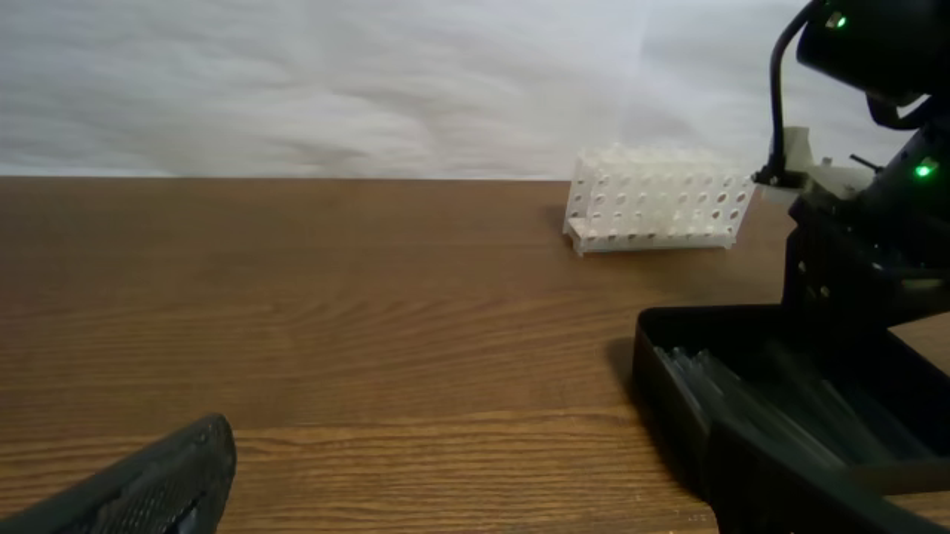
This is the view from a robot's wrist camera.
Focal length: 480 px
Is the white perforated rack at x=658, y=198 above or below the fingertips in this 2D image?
In the 2D image, the white perforated rack at x=658, y=198 is above the fingertips.
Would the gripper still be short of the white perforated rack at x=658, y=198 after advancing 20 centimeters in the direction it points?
yes
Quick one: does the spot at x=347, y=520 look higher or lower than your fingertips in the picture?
In the picture, the spot at x=347, y=520 appears lower than the fingertips.
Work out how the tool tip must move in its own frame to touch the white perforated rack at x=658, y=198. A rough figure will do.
The hand-frame displacement from the fingertips to the white perforated rack at x=658, y=198 is 17 centimeters right, 7 centimeters down and 37 centimeters forward.
